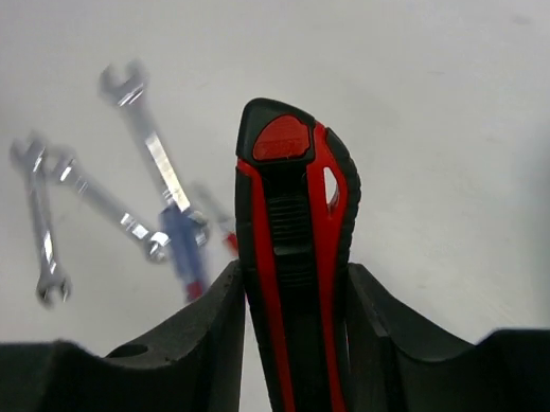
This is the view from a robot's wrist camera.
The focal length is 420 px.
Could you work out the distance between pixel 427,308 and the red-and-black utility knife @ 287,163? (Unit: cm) 25.5 centimetres
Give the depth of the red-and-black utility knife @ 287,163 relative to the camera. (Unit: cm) 12.3 centimetres
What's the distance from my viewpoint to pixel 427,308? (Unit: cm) 32.7 centimetres
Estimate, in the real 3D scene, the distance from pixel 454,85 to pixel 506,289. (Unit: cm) 17.2 centimetres
